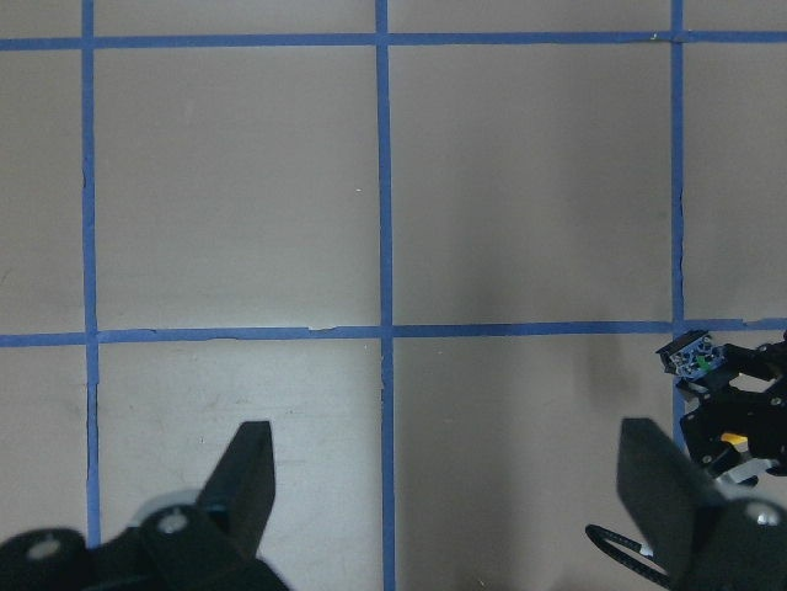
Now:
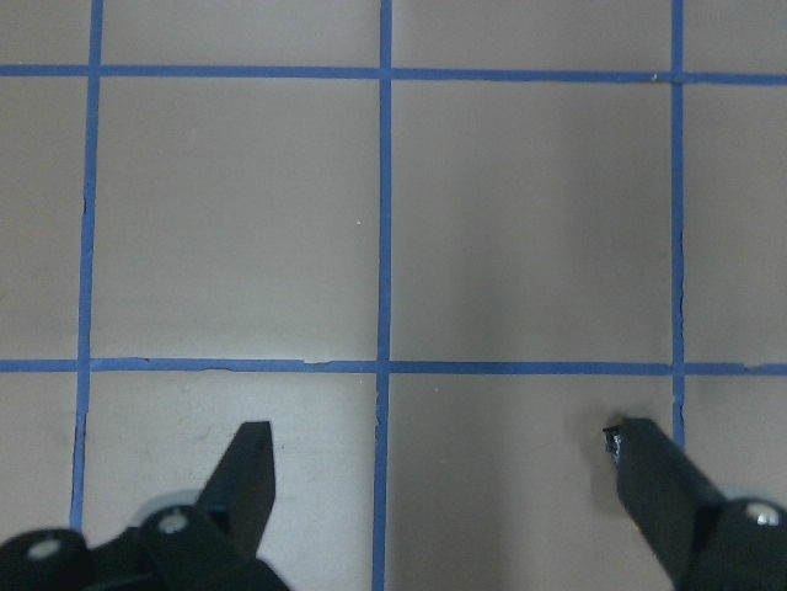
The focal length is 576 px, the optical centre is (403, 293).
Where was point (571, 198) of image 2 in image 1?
[570, 160]
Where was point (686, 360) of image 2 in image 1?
[686, 317]
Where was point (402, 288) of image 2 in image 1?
[404, 254]
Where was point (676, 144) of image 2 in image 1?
[675, 102]
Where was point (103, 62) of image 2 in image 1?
[96, 33]
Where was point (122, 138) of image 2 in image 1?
[119, 110]
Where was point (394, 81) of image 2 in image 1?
[390, 47]
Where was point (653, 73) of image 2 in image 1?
[653, 32]
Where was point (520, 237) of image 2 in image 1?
[520, 199]
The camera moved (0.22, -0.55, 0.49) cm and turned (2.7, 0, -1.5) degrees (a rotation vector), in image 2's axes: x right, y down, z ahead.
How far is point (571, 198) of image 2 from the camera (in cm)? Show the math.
Match in image 1: (570, 160)
Lens distortion: small
Corrected for the turn = (570, 160) rotated by (-2.7, 0, 1.5) degrees = (571, 193)
Disparity in y = 193 − 198 = -5 px, too small to triangulate
Depth by eye ≈ 46.5 cm
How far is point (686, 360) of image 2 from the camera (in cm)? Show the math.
Match in image 1: (686, 317)
Lens distortion: small
Corrected for the turn = (686, 317) rotated by (-2.7, 0, 1.5) degrees = (686, 352)
Disparity in y = 352 − 360 = -8 px, too small to triangulate
Depth by eye ≈ 46.1 cm
